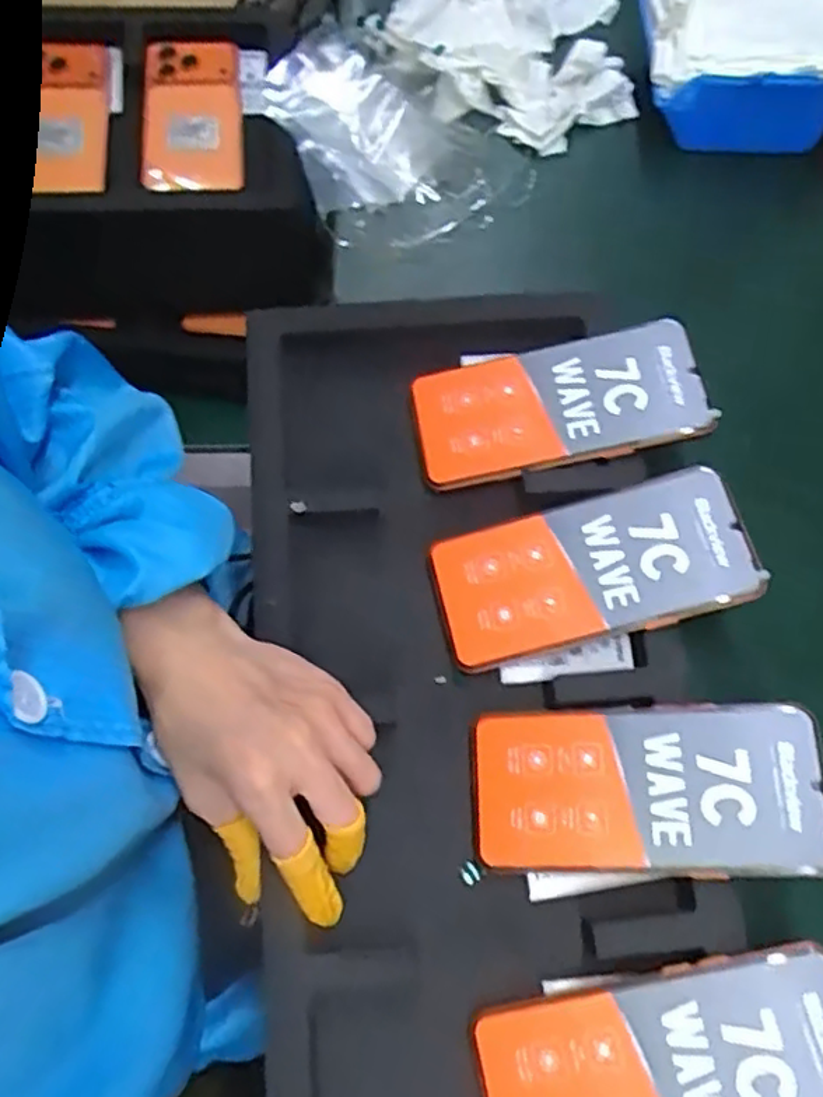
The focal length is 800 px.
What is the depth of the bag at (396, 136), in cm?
54.6
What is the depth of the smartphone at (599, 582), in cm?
42.8
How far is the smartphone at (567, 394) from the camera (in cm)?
46.1
